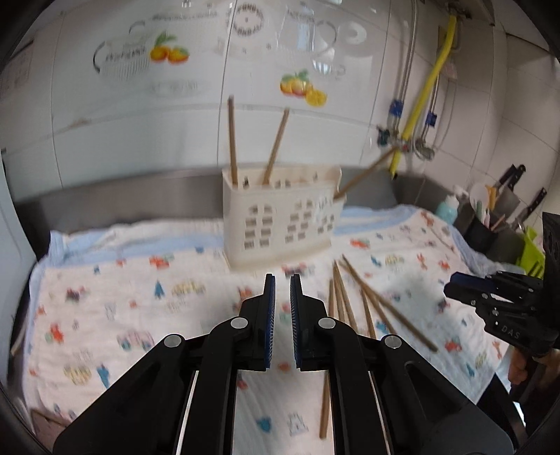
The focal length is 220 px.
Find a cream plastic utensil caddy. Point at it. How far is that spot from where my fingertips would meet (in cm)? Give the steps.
Where the fingertips would meet: at (281, 282), depth ~ 13.1 cm
Cream plastic utensil caddy: at (284, 220), depth ~ 29.6 cm
Forward = object depth - fingertip depth = 29.6 - 13.1 = 16.5 cm
Right of the fingertips ~ 0.4 cm
Down from the fingertips ~ -4.3 cm
Straight-line distance = sqrt(forward**2 + right**2 + down**2) = sqrt(16.5**2 + 0.4**2 + (-4.3)**2) = 17.1 cm
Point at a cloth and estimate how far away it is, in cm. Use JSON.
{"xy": [105, 297], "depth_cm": 22.5}
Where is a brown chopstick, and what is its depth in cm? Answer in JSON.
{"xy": [286, 111], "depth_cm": 34.3}
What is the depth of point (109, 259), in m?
0.280
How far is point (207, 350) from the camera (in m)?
0.059
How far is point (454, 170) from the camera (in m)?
0.502
